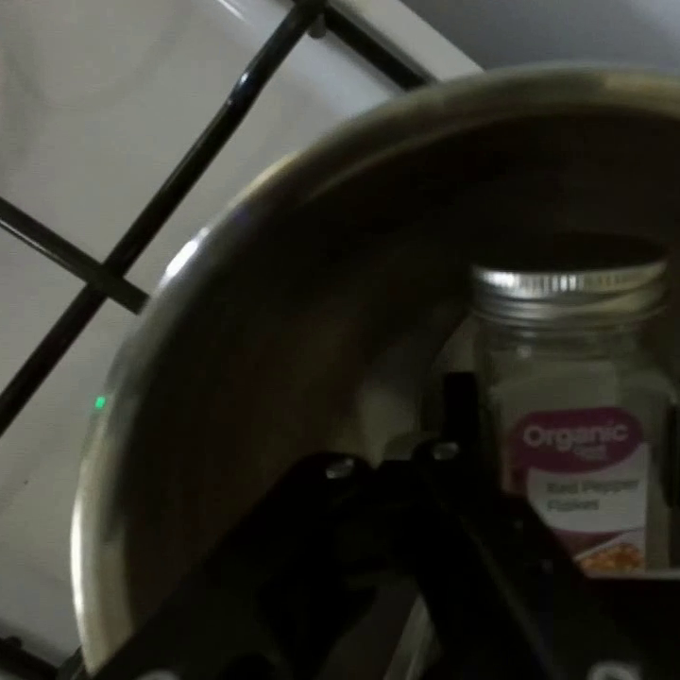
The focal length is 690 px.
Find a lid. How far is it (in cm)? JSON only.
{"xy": [560, 277], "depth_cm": 13.0}
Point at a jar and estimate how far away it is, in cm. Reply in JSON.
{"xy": [581, 388], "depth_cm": 13.6}
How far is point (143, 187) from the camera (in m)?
0.24
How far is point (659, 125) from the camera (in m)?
0.12
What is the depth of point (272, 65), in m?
0.21
